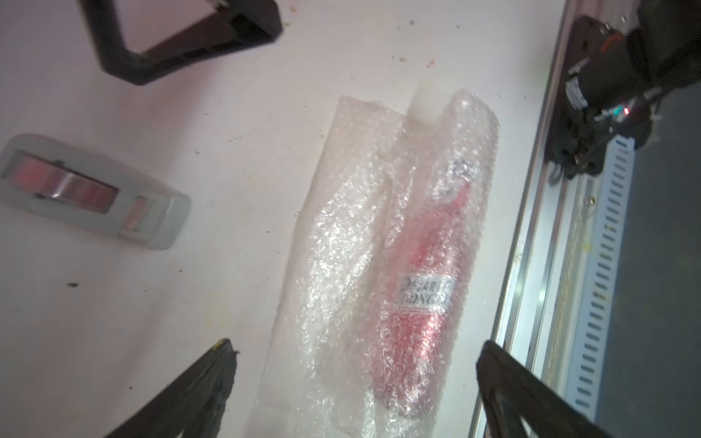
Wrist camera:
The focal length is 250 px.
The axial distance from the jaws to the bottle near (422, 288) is 3.6 in.
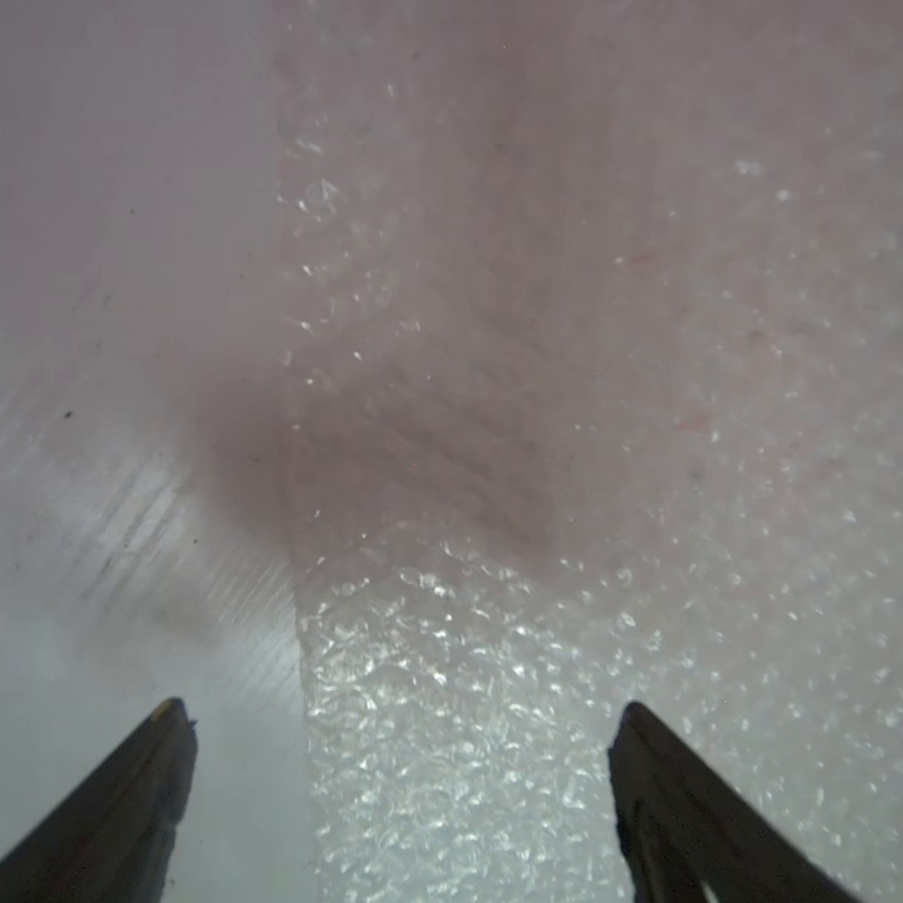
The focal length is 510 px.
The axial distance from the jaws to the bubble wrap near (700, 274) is 1.9 in.
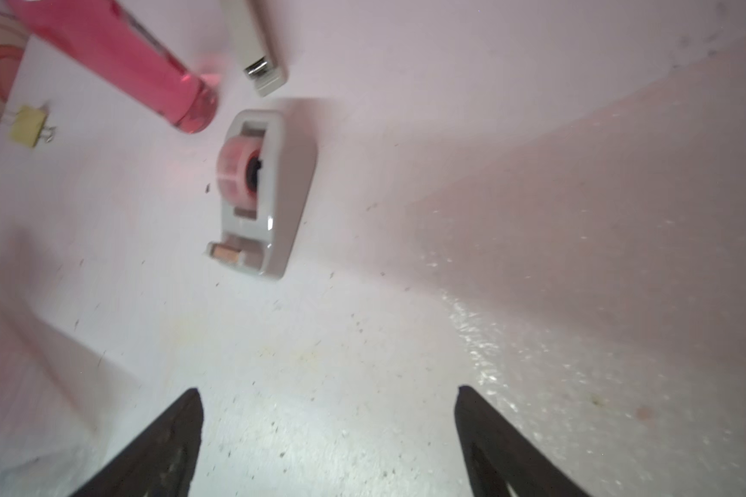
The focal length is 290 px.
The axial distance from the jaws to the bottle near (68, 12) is 6.1 in.
